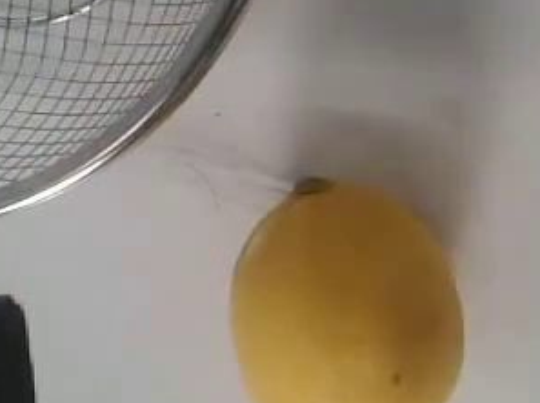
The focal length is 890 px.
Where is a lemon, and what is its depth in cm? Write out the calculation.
Location: (346, 309)
Edges: (233, 316), (460, 316)
Apparent size = 460 - 233 = 227 px
True size ≈ 5.6 cm
Distance from the camera = focal length * true size / apparent size = 890 * 5.6 / 227 = 22.0 cm
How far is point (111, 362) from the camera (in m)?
0.274
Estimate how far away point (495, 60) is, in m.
0.240
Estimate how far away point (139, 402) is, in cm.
27.2
